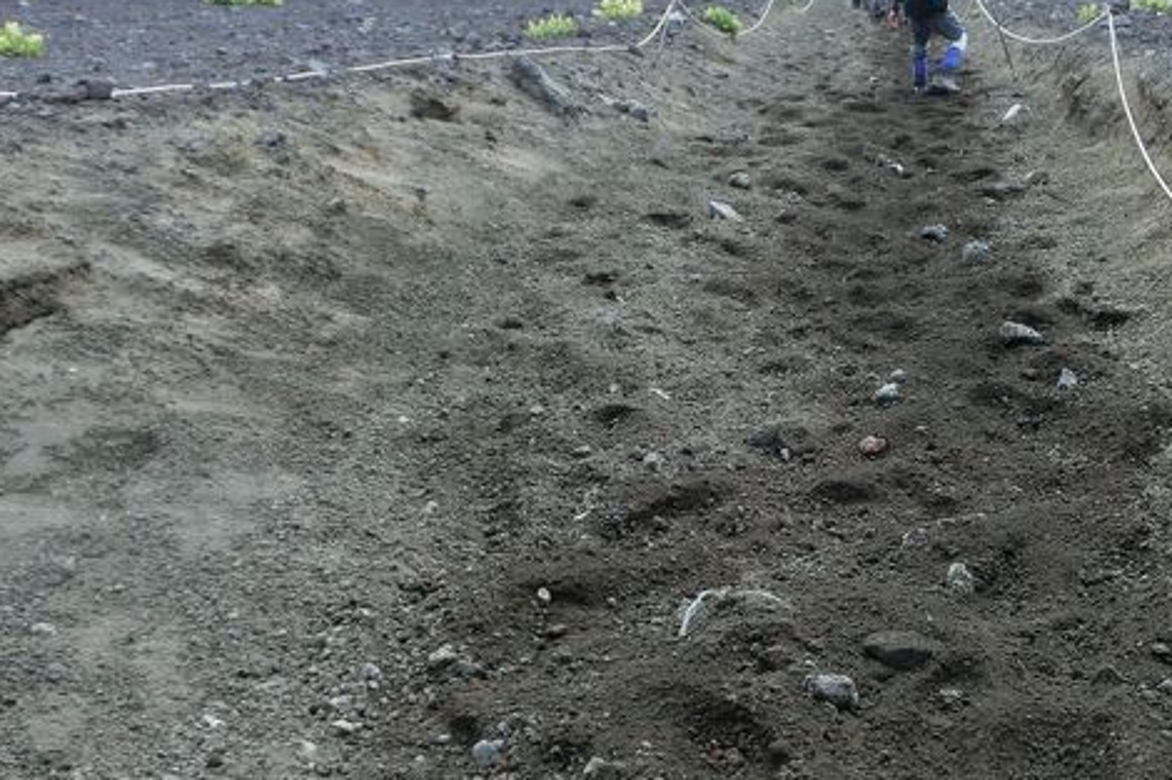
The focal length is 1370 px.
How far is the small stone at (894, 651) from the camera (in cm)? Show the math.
Edge pixels: (862, 649), (936, 655)
Physical span ≈ 25.5 cm
Apparent span = √((936 − 862)² + (655 − 649)²) = 74 px
Depth = focal length × physical span ÷ apparent span = 1370 × 25.5 ÷ 74 = 472.1 cm
